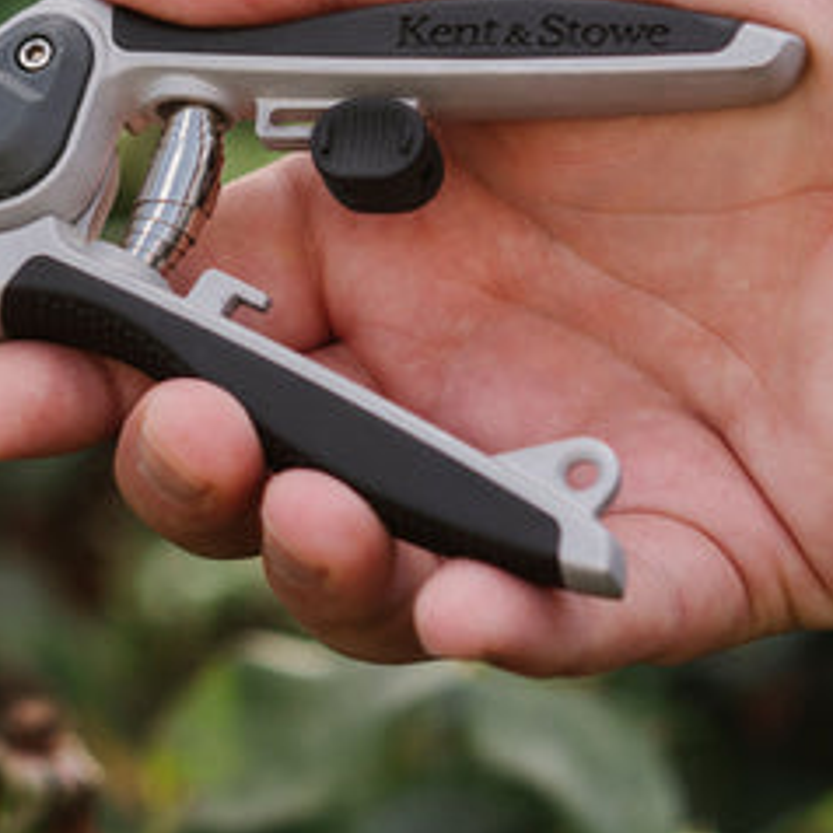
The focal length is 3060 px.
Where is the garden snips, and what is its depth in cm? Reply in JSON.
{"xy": [194, 85], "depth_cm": 45.2}
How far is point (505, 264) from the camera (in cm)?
49.6
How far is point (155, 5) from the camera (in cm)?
45.3
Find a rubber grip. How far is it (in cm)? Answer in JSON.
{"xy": [288, 411], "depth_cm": 42.5}
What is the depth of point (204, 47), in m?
0.450
